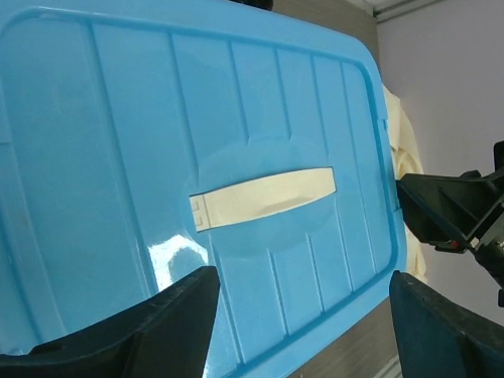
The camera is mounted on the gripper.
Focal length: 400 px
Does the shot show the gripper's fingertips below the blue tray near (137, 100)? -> Yes.
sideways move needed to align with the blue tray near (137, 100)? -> Left by 8.3 cm.
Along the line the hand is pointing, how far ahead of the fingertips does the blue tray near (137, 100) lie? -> 9.0 cm.
